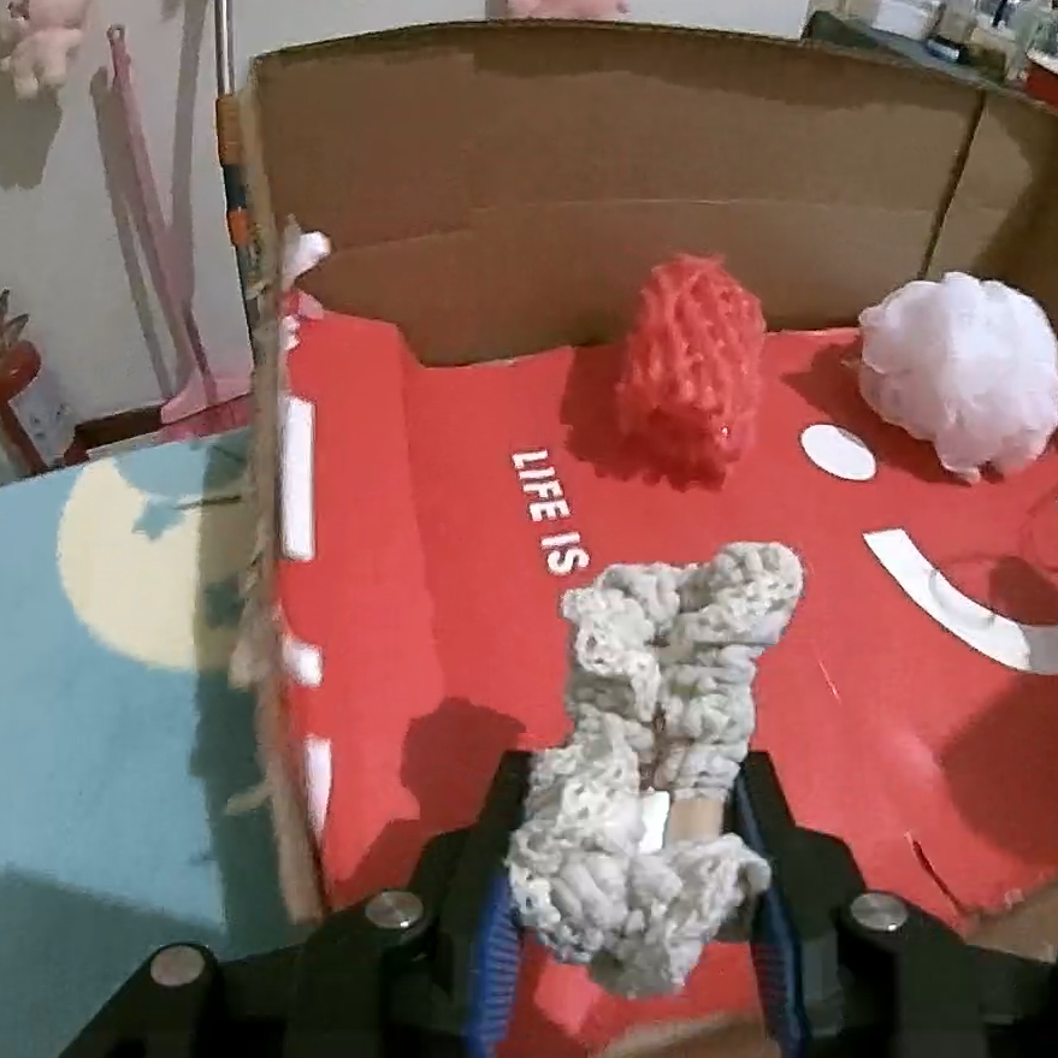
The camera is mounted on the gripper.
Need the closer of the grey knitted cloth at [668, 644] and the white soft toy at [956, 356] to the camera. grey knitted cloth
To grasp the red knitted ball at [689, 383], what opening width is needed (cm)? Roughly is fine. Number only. 5
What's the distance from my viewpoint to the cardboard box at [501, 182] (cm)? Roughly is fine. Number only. 22
